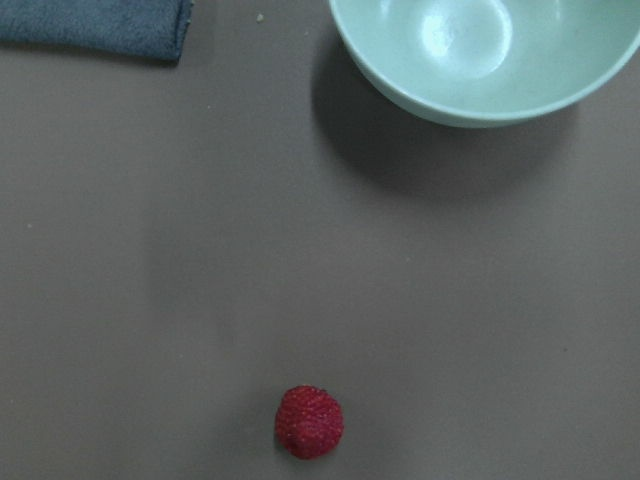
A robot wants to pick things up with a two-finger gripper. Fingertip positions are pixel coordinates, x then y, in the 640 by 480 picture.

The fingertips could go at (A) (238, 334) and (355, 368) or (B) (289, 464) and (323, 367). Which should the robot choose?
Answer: B

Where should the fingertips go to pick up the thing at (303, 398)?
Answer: [[257, 402], [364, 432]]

